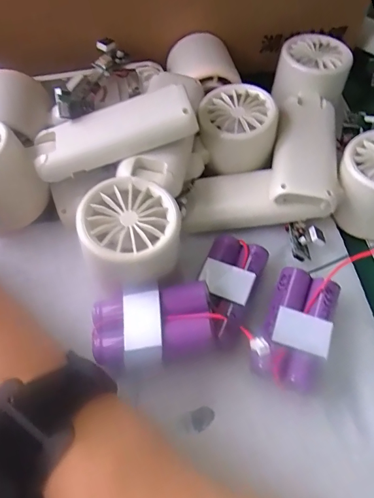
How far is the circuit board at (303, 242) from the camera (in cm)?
25.7
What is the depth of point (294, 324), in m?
0.215
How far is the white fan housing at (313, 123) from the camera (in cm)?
29.1
